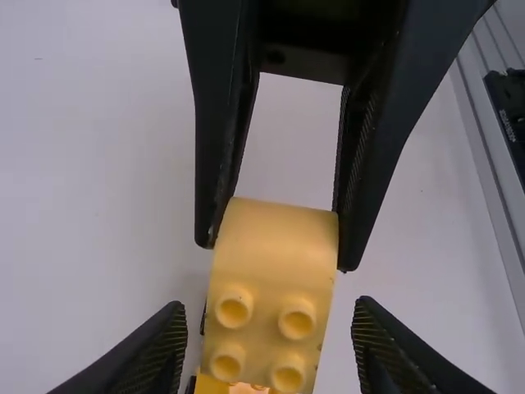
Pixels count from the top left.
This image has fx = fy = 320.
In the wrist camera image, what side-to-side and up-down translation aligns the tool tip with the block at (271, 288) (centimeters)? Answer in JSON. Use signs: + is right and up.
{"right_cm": 0.0, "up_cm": 1.9}
